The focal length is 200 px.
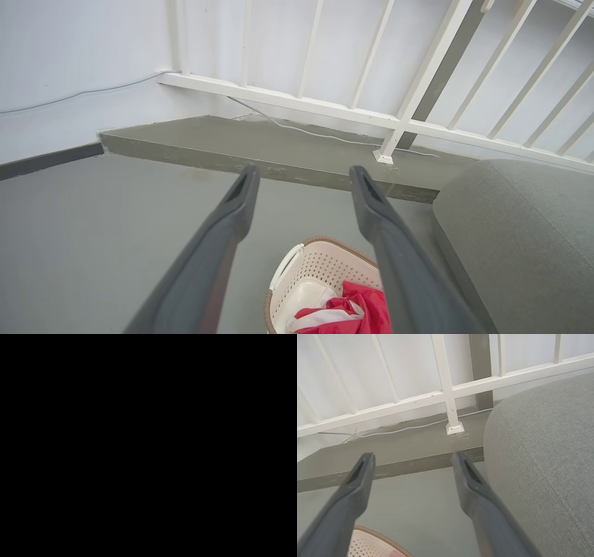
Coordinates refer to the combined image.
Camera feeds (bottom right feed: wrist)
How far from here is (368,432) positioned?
1.044 metres

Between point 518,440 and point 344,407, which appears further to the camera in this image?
point 344,407

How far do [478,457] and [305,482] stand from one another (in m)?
0.775

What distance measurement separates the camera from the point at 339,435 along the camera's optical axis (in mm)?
1000

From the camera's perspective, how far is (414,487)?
2.435 ft

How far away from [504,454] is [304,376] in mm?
1028

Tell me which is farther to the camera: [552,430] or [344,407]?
[344,407]

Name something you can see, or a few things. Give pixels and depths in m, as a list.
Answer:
- laundry basket (372, 548): 0.486 m

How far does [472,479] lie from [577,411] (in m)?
0.337

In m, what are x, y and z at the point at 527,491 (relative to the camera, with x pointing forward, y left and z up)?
(0.314, -0.118, -0.067)

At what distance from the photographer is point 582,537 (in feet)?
0.748

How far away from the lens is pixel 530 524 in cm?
30.0

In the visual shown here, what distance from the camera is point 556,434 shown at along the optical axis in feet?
1.093

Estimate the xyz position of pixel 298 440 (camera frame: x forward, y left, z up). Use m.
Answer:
(0.889, 0.768, 0.026)

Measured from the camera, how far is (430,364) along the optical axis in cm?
93.9

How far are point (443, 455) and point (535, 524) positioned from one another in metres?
0.503

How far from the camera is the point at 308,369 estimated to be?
2.819ft

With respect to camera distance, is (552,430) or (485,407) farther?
(485,407)
